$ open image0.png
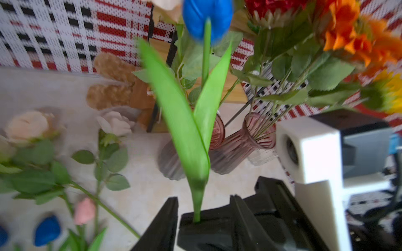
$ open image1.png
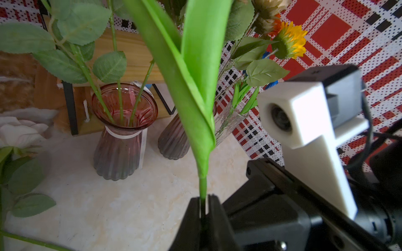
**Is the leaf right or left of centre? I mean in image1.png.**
left

